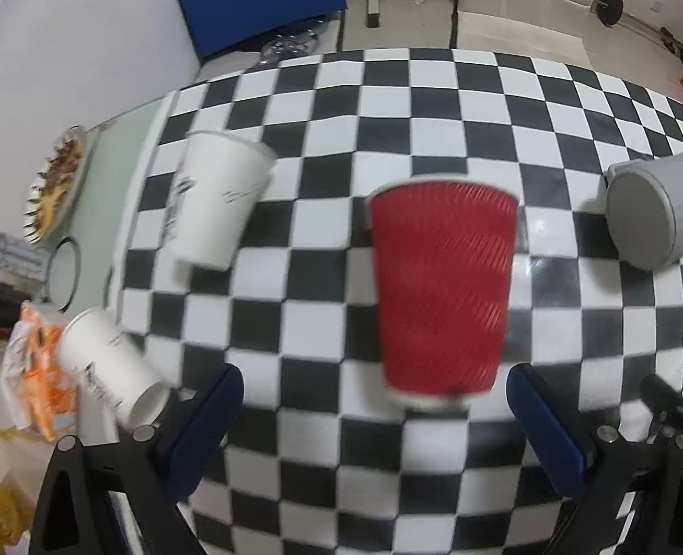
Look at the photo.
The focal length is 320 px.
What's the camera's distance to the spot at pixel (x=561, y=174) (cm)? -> 21 cm
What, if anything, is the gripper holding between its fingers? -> The gripper isn't holding anything; its fingers are open.
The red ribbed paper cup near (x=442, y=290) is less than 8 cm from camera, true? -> no
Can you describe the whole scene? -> A table with a black and white checkered covering fills most of the view, with a red ribbed cup near the middle, white printed paper cups towards the left and a grey cup-like object at the right edge. A fluted dish and an orange and white packet are at the left edge. The two fingers of an open gripper reach in from the bottom, and a pale floor and a blue object are visible beyond the table.
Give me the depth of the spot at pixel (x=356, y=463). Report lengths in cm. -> 20 cm
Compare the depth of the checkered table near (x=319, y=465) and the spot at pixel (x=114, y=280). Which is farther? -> the spot at pixel (x=114, y=280)
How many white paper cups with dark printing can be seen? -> There are two white paper cups with dark printing.
